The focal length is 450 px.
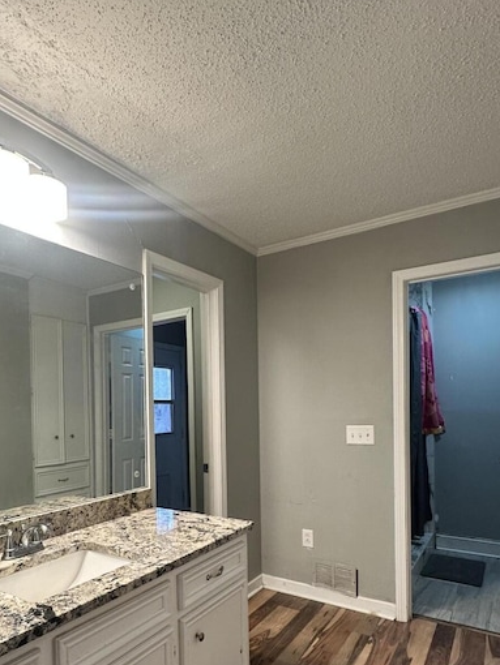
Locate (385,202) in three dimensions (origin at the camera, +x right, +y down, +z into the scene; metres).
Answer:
(0.72, -0.68, 2.82)

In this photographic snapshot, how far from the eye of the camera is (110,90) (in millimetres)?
1757

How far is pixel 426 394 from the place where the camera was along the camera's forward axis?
151 inches

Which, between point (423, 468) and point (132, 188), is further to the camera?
point (423, 468)

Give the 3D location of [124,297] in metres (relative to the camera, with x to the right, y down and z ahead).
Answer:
(-0.61, -0.15, 2.14)

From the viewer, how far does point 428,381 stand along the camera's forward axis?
12.7 ft

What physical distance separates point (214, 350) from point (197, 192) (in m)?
0.91

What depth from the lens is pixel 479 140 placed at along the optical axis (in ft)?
7.50

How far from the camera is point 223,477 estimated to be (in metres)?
2.72

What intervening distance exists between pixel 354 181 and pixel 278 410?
4.81ft

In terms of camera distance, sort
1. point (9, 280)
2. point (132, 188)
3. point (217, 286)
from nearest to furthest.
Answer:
point (9, 280), point (132, 188), point (217, 286)

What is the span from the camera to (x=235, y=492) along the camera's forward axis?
282cm

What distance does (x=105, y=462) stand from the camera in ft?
6.18

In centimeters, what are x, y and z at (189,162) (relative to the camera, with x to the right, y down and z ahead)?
(-30, -76, 226)

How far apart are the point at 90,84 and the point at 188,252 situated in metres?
1.09

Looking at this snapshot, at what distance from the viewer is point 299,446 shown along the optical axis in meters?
3.06

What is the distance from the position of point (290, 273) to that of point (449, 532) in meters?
2.76

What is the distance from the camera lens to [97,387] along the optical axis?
1.93 m

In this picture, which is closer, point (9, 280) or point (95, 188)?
point (9, 280)

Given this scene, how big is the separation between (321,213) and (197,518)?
6.26 feet

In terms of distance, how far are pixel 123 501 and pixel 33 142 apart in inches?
60.9

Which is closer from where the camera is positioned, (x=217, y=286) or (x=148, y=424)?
(x=148, y=424)

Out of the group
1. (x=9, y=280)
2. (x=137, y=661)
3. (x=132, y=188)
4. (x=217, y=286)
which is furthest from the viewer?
(x=217, y=286)
